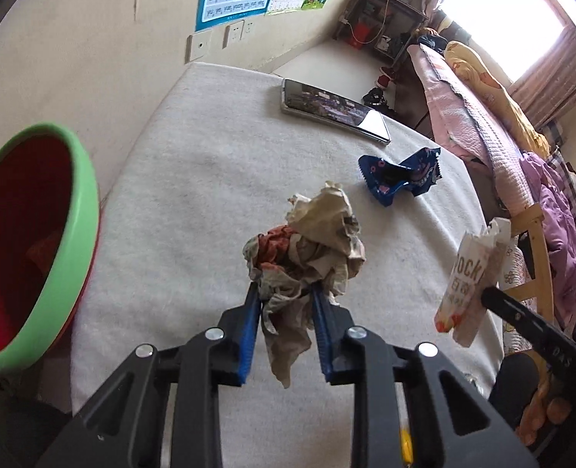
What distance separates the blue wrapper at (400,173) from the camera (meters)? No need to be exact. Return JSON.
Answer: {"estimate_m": 0.24}
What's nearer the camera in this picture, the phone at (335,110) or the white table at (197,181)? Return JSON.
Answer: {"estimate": "white table"}
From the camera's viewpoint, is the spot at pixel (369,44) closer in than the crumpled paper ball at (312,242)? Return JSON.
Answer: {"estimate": false}
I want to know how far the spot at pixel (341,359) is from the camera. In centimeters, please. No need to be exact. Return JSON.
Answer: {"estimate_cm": 7}
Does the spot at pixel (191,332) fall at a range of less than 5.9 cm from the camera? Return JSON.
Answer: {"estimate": false}
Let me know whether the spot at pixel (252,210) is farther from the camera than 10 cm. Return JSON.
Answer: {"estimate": true}
